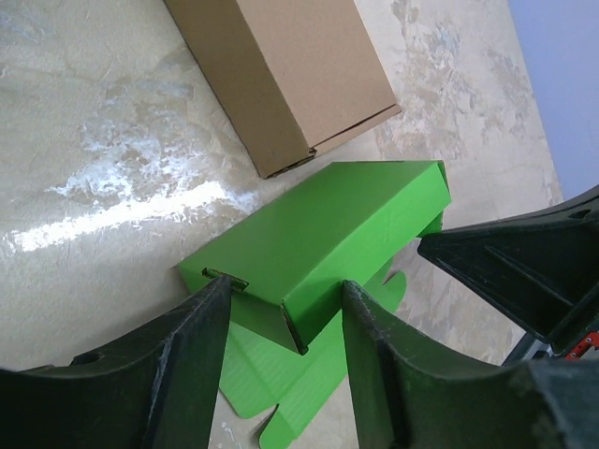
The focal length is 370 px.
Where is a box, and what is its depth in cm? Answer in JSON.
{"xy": [292, 69], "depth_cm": 18.7}
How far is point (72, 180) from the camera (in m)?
0.17
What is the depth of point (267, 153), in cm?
21.1
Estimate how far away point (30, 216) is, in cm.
15.5
